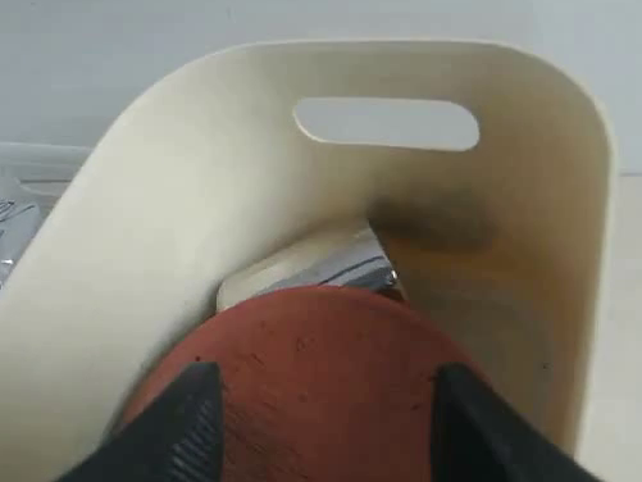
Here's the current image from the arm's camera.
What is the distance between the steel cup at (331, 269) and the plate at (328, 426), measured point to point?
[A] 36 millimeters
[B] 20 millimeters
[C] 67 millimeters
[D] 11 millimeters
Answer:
C
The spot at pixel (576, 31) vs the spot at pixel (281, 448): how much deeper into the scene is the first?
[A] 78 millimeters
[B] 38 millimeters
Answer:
B
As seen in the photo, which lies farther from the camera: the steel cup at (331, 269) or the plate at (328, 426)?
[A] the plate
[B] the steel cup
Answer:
B
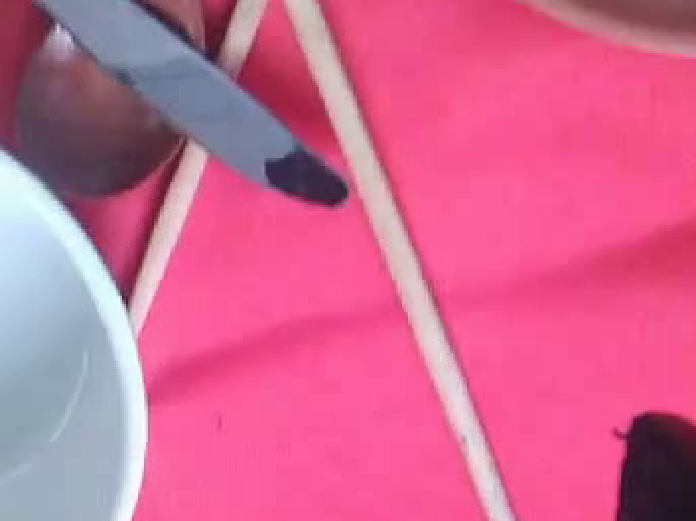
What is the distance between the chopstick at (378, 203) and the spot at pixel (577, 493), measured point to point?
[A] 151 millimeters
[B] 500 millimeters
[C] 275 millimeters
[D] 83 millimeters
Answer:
D
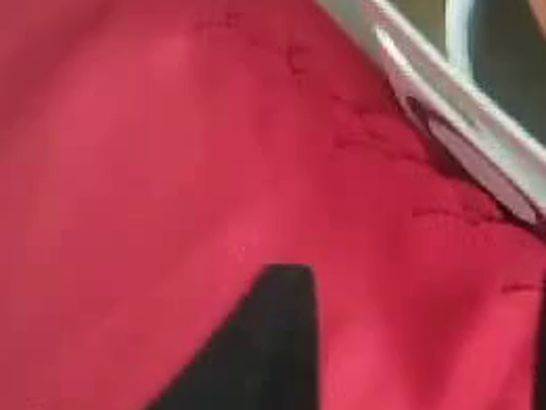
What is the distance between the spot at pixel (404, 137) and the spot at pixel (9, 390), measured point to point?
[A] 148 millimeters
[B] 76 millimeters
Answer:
A
